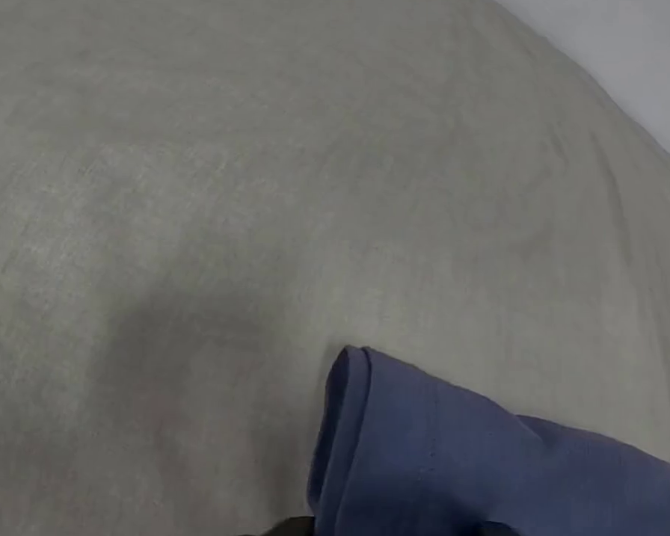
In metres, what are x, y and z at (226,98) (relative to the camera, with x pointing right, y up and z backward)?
(-0.053, 0.082, -0.194)

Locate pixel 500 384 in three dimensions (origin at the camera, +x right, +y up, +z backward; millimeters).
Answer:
(69, -48, -163)

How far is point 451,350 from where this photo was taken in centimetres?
16.2

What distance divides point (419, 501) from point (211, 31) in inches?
10.06

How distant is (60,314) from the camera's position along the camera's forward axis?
11.3 cm

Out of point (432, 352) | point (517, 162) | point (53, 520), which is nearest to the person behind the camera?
point (53, 520)

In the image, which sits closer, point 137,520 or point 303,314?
point 137,520

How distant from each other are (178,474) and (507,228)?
205mm

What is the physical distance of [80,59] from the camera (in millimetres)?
173

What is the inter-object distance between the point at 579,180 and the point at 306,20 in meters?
0.258

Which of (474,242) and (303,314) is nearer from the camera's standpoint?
(303,314)

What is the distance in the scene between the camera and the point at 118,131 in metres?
0.159

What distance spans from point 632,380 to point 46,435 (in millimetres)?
286

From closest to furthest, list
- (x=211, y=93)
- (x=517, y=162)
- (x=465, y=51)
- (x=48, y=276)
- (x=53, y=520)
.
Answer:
(x=53, y=520) < (x=48, y=276) < (x=211, y=93) < (x=517, y=162) < (x=465, y=51)

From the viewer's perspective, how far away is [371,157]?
212mm

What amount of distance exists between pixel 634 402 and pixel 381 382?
0.619ft

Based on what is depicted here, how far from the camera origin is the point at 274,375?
0.426 feet

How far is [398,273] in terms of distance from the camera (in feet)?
0.571

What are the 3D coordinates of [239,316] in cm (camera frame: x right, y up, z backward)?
(-3.1, -1.5, -13.7)

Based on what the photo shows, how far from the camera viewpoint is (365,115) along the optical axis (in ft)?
0.762

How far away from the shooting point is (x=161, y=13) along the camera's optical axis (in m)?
0.217

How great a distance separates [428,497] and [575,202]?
27.8 centimetres

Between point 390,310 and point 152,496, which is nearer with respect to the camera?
point 152,496
